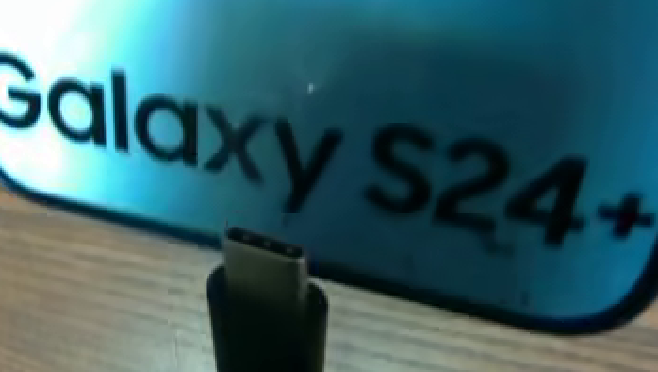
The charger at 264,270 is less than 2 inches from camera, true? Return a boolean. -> false
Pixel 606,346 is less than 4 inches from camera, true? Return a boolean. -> false
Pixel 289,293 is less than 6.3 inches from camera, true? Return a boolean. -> true
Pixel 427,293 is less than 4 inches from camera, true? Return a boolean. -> true
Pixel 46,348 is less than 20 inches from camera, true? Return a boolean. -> true
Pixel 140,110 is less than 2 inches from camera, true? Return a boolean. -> false
